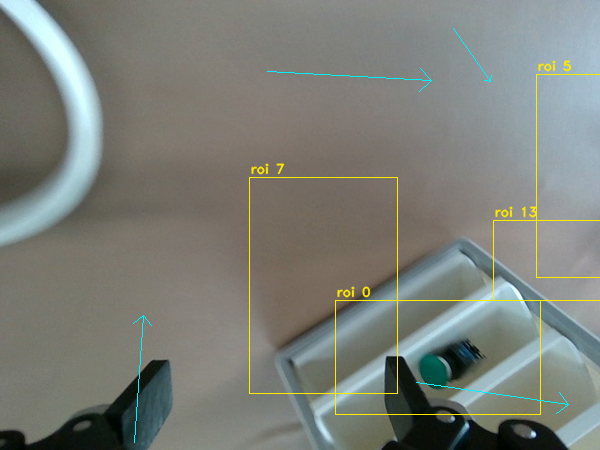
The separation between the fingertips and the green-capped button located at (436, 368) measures 31 cm.
